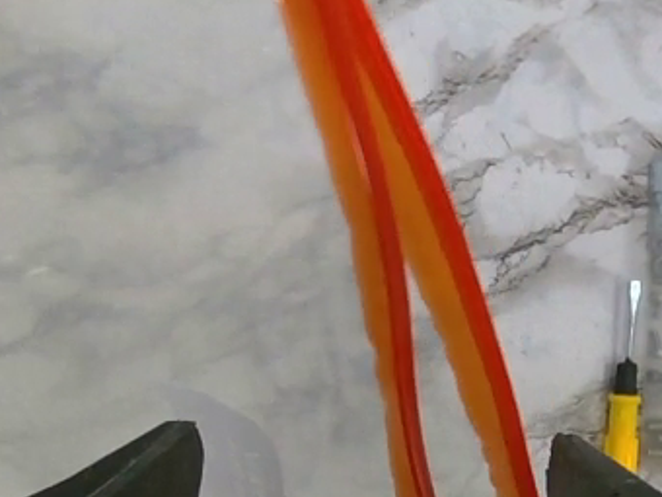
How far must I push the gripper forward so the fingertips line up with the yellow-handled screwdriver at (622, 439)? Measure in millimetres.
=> 169 millimeters
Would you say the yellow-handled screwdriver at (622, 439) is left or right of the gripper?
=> Right
